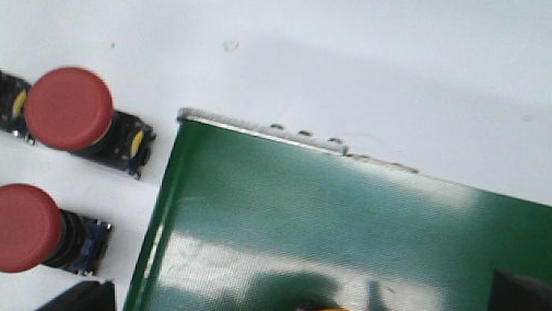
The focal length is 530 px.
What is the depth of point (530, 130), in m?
0.314
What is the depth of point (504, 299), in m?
0.099
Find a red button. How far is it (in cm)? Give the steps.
Position in the image: (69, 111)
Edge pixels: (28, 96), (110, 121)
Size in the image = √((110 - 28)² + (121 - 96)²) = 86 px
True size ≈ 3.7 cm
Distance from the camera = focal length × true size / size in the image = 530 × 3.7 / 86 = 22.8 cm
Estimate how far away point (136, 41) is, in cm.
32.4
